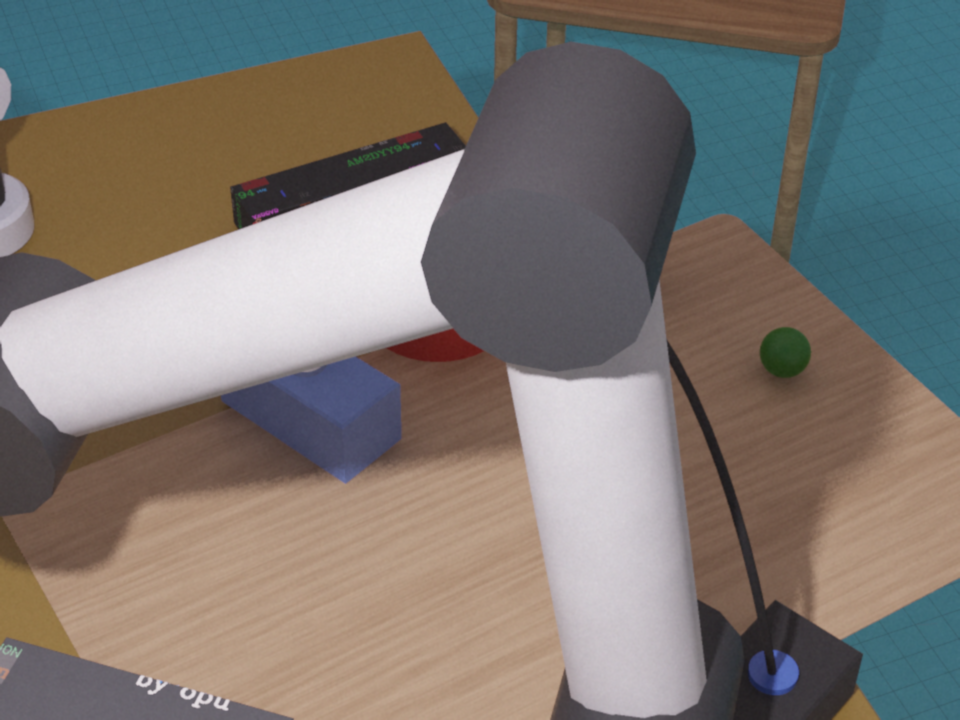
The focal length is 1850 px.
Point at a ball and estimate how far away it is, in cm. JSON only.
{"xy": [785, 352], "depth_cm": 133.1}
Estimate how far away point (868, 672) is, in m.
2.108
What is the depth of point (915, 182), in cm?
276.1
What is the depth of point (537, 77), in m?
0.752
